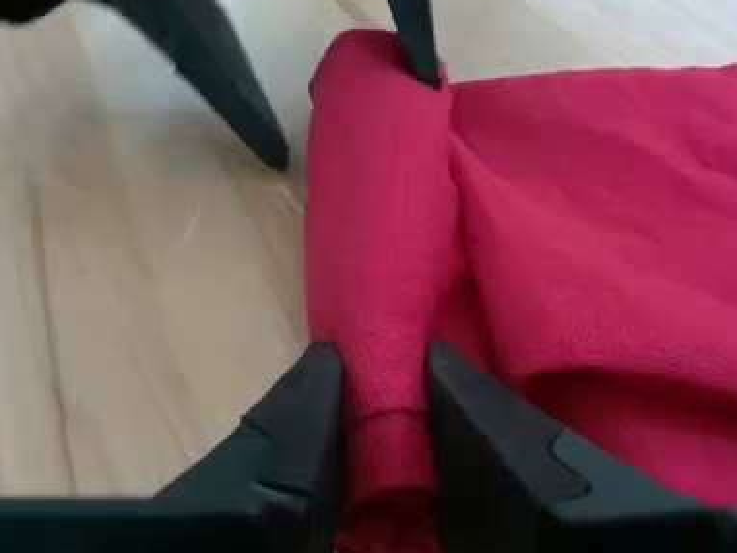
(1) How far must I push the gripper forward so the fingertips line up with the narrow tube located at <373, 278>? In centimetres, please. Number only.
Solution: 0.9
